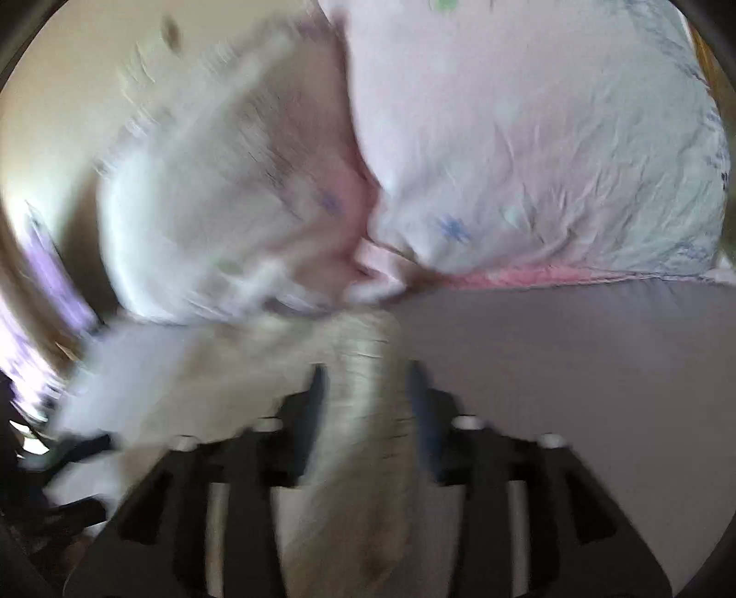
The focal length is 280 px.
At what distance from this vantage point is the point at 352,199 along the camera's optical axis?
0.947 ft

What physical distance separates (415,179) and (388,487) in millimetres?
228

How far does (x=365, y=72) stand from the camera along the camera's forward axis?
0.21 m

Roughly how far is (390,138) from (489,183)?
0.302ft

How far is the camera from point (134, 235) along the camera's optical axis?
32.3 centimetres

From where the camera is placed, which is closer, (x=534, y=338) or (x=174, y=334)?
(x=534, y=338)

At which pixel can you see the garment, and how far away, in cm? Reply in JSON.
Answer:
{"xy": [364, 414], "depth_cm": 18.3}

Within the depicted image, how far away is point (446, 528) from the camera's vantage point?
113 mm

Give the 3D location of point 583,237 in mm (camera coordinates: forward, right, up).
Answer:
(200, 198, 57)

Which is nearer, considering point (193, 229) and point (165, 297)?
point (193, 229)

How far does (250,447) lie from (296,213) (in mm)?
257

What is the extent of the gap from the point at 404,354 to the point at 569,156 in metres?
0.20

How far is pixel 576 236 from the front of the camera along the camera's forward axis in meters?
0.20

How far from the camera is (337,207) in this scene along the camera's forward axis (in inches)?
11.26

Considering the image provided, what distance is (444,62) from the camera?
0.16 meters

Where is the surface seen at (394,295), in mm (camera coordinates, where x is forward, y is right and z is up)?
(270, 26, 4)

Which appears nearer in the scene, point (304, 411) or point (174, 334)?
point (304, 411)

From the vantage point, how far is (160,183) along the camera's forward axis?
27.1 centimetres
